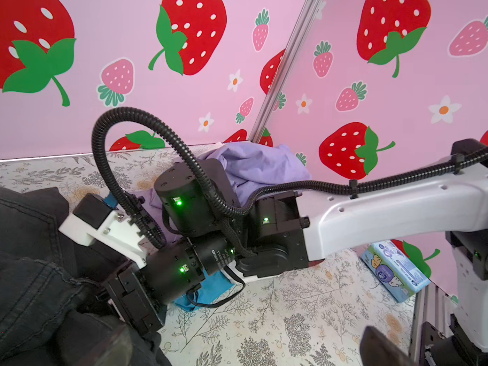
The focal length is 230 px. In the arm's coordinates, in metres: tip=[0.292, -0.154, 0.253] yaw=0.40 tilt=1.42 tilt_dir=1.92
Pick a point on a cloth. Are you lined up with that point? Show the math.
Cloth: pixel (7, 284)
Spot straight below the gripper: below the image
Error right in the image ≈ -0.163 m
Error up in the image ≈ 0.074 m
Image right, in the arm's axes = (cos(yaw), sin(yaw)) = (cos(0.40), sin(0.40)) = (0.921, 0.389)
Image up, in the arm's axes = (-sin(yaw), cos(yaw)) = (-0.389, 0.921)
Move = error right · image right + error up · image up = -0.163 · (0.921, 0.389) + 0.074 · (-0.389, 0.921) = (-0.179, 0.005) m
New position = tip + move = (0.292, -0.154) + (-0.179, 0.005) = (0.113, -0.149) m
Distance to move = √((-0.179)² + 0.005²) = 0.179 m
Lined up (within 0.02 m)? 0.179 ≥ 0.02, so no
